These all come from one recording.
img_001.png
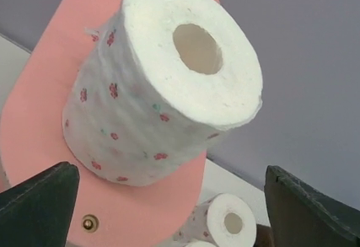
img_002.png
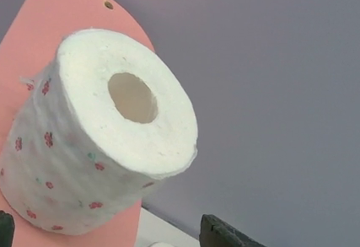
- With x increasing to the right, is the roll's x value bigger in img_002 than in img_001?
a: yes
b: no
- b: no
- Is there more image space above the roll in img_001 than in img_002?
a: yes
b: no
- b: no
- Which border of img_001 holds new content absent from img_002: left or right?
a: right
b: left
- b: left
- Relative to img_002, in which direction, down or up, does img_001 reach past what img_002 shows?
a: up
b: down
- b: down
